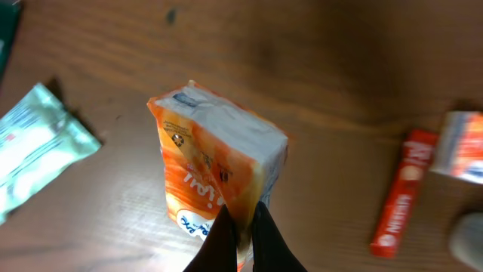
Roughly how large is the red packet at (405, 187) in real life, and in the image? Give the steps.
Real size ~ 15.5 cm
Opposite edges: (383, 256), (424, 131)
Size in the image = sqrt((424 - 383)**2 + (256 - 131)**2) = 132 px
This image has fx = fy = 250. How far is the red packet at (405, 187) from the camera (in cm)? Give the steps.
Depth = focal length * real size / size in the image = 250 * 15.5 / 132 = 29.4 cm
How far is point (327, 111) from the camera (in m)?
0.28
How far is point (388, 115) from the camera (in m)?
0.28
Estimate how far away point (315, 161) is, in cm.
27.9
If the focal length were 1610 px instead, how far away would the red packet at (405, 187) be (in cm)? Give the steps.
Depth = focal length * real size / size in the image = 1610 * 15.5 / 132 = 189.1 cm
